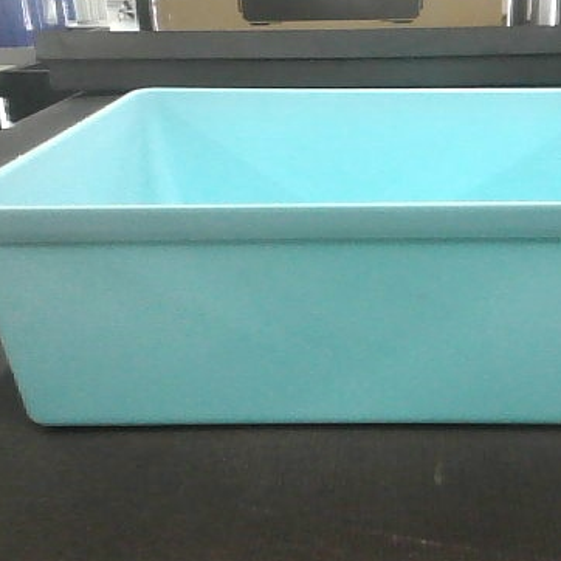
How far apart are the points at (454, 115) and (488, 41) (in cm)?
60.3
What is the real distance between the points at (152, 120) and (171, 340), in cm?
24.3
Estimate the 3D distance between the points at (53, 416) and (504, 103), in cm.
32.6
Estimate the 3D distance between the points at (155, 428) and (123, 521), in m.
0.054
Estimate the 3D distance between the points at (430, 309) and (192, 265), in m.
0.092
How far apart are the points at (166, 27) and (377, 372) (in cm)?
90.8
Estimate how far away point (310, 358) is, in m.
0.306
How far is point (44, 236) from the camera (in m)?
0.280
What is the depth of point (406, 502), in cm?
28.1
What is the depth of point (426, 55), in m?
1.047
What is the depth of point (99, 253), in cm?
28.5
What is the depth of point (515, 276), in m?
0.288
